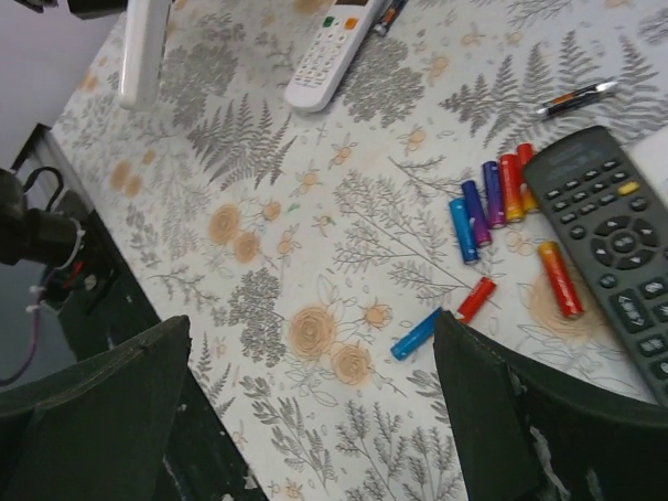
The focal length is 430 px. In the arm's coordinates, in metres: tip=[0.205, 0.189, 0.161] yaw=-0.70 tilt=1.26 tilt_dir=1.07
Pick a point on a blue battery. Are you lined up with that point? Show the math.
Blue battery: pixel (417, 334)
Spot straight below the gripper: (442, 366)
Gap right in the picture ≈ -0.013 m
Gap up in the picture ≈ 0.020 m
Picture right, in the arm's axes = (cos(yaw), sin(yaw)) = (cos(-0.70), sin(-0.70)) = (0.765, -0.644)
Picture up, in the arm's axes = (-sin(yaw), cos(yaw)) = (0.644, 0.765)
Move = gap right * picture right + gap up * picture up = -0.013 * (0.765, -0.644) + 0.020 * (0.644, 0.765) = (0.003, 0.024) m
New position = tip + move = (0.205, 0.189) + (0.003, 0.024) = (0.208, 0.213) m
Distance to move = sqrt(0.003^2 + 0.024^2) = 0.024 m
Lined up (within 0.02 m)? 0.024 >= 0.02, so no
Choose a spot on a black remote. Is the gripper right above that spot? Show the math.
Black remote: pixel (618, 236)
Spot straight below the gripper: (442, 366)
Gap right in the picture ≈ 0.101 m
Gap up in the picture ≈ 0.054 m
Picture right, in the arm's axes = (cos(yaw), sin(yaw)) = (cos(-0.70), sin(-0.70)) = (0.765, -0.644)
Picture up, in the arm's axes = (-sin(yaw), cos(yaw)) = (0.644, 0.765)
Move = gap right * picture right + gap up * picture up = 0.101 * (0.765, -0.644) + 0.054 * (0.644, 0.765) = (0.112, -0.024) m
New position = tip + move = (0.205, 0.189) + (0.112, -0.024) = (0.317, 0.165) m
Distance to move = sqrt(0.112^2 + (-0.024)^2) = 0.115 m
Lined up (within 0.02 m)? 0.115 >= 0.02, so no
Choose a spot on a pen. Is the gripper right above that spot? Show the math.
Pen: pixel (577, 98)
Spot straight below the gripper: (442, 366)
Gap right in the picture ≈ 0.098 m
Gap up in the picture ≈ 0.147 m
Picture right, in the arm's axes = (cos(yaw), sin(yaw)) = (cos(-0.70), sin(-0.70)) = (0.765, -0.644)
Picture up, in the arm's axes = (-sin(yaw), cos(yaw)) = (0.644, 0.765)
Move = gap right * picture right + gap up * picture up = 0.098 * (0.765, -0.644) + 0.147 * (0.644, 0.765) = (0.170, 0.049) m
New position = tip + move = (0.205, 0.189) + (0.170, 0.049) = (0.375, 0.238) m
Distance to move = sqrt(0.170^2 + 0.049^2) = 0.177 m
Lined up (within 0.02 m)? 0.177 >= 0.02, so no
